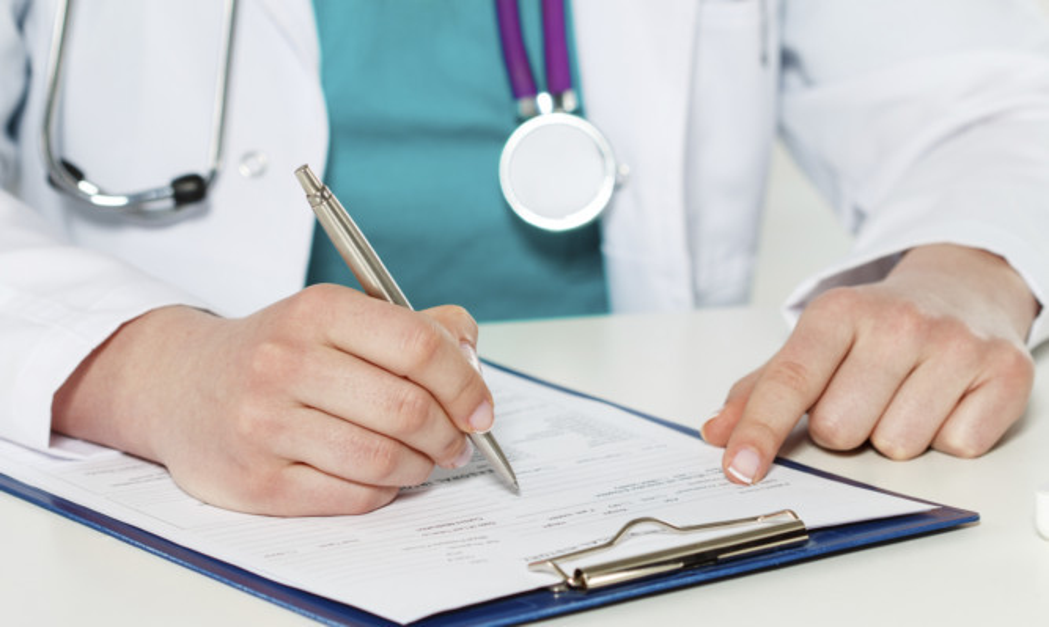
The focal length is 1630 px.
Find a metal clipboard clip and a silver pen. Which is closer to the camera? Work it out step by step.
Metal clipboard clip: pixel (677, 557), depth: about 44.9 cm
Silver pen: pixel (378, 285), depth: about 50.3 cm
Comparison: 44.9 < 50.3
Answer: metal clipboard clip
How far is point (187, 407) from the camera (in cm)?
52.6
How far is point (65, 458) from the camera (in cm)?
55.7
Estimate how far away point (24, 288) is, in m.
0.587
